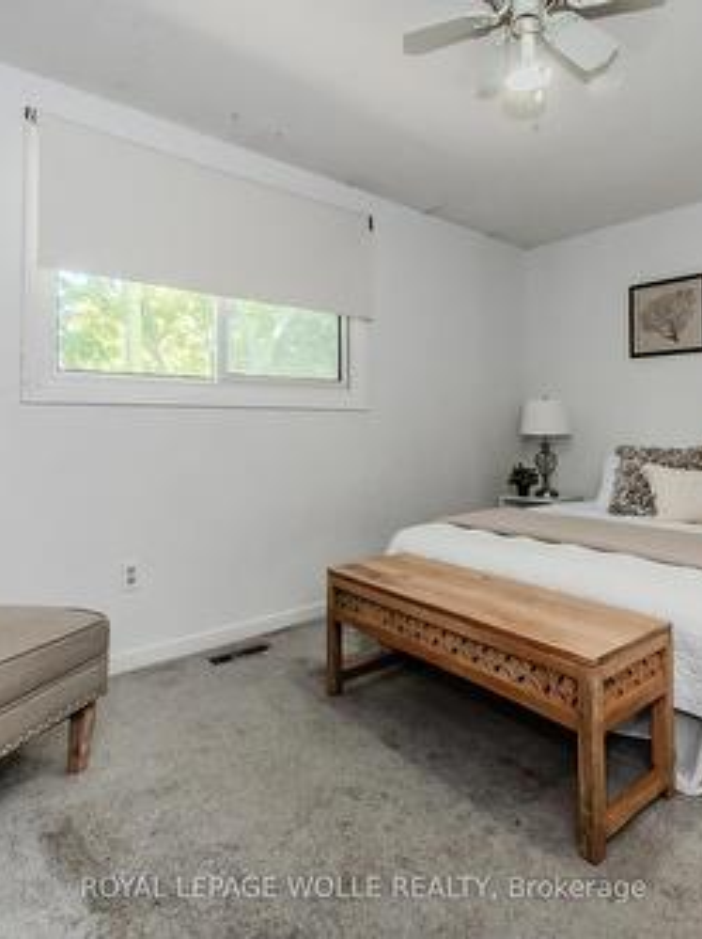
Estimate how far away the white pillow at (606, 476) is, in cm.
350.3
